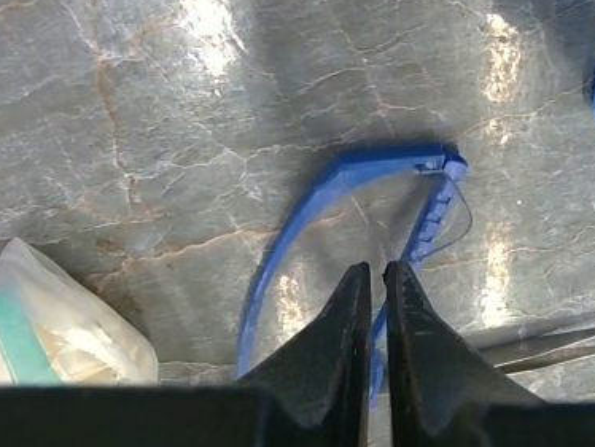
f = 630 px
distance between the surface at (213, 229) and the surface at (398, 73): 2.8 in
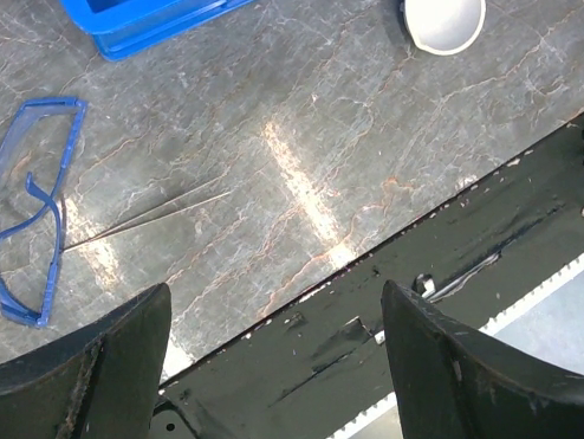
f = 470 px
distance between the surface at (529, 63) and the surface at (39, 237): 15.8 in
